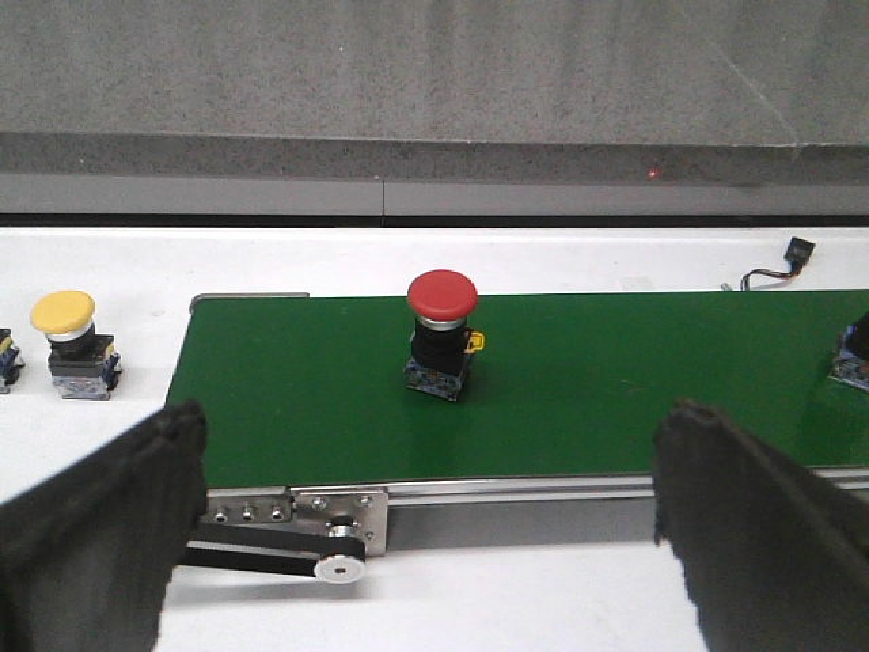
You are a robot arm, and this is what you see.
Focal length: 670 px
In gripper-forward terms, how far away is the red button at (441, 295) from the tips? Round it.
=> It's 10 inches.
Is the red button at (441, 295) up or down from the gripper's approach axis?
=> Move down.
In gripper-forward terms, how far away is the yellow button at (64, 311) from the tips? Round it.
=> It's 12 inches.
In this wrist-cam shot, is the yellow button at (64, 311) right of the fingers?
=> No
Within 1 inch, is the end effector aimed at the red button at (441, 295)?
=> No
